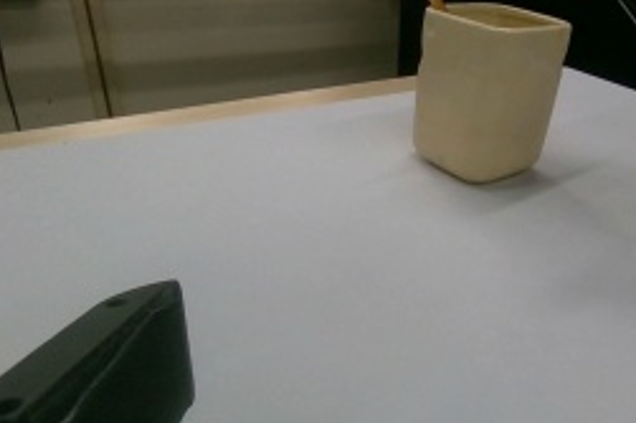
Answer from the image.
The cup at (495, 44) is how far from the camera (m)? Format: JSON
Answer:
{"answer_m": 0.345}
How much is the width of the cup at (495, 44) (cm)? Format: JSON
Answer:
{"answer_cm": 10.0}
